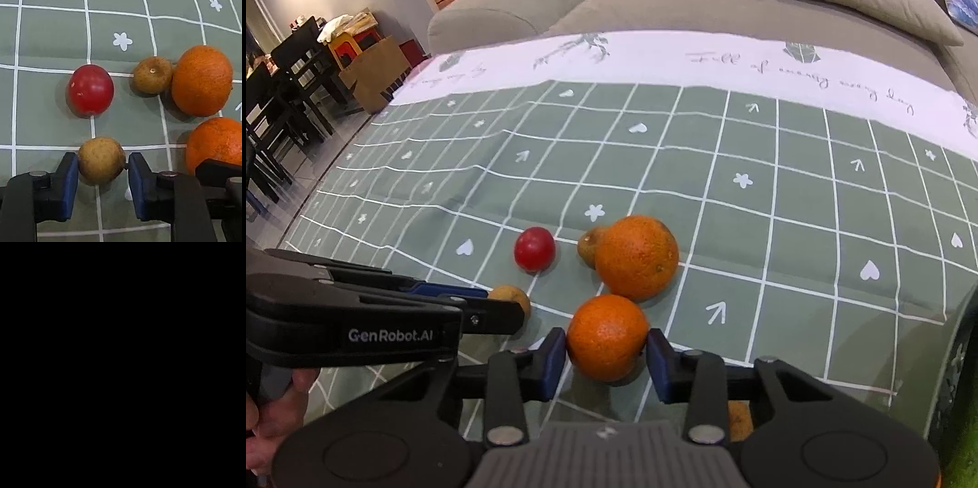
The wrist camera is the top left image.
width across the red fruit at (91, 90) ... 0.027 metres
the red fruit at (91, 90) depth value ... 0.178 metres
